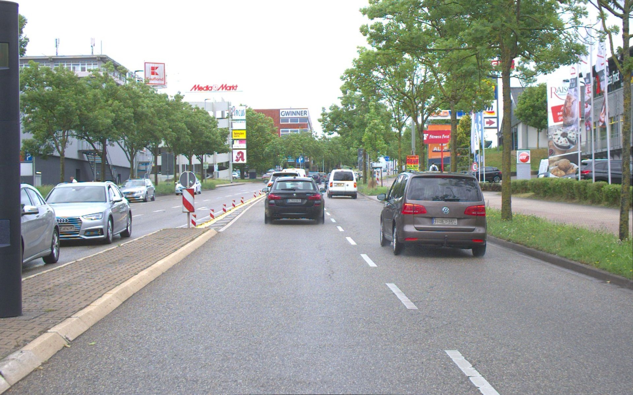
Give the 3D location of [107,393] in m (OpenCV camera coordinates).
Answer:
(-1.45, 1.39, 7.91)

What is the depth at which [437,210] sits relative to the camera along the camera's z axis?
20.2m

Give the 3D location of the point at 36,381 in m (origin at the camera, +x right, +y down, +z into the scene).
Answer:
(-2.03, 1.37, 8.26)

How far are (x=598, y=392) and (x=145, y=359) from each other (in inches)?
144

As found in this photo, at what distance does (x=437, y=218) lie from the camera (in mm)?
19954

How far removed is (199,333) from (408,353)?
2.17 meters

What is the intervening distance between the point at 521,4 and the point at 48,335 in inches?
754

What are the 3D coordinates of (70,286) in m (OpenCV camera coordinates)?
(-3.07, 1.16, 14.18)

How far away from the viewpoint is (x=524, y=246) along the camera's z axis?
23585 millimetres

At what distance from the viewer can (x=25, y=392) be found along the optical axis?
25.8ft

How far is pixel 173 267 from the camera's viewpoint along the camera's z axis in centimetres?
1728

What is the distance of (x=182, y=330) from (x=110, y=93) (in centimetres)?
6176

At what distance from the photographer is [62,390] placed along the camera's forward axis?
7936mm

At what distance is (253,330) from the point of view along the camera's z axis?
11076mm

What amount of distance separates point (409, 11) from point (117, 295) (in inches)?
785

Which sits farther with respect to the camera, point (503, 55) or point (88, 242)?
point (503, 55)

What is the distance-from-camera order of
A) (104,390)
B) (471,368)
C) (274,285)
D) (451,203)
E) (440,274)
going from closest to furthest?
1. (104,390)
2. (471,368)
3. (274,285)
4. (440,274)
5. (451,203)

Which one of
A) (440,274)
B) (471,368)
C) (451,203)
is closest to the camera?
(471,368)

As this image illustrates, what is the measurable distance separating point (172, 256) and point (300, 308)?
23.0ft

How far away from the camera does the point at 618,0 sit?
2086 centimetres

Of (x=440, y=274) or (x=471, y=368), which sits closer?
(x=471, y=368)

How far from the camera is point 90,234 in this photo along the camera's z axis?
24597mm

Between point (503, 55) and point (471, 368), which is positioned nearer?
point (471, 368)
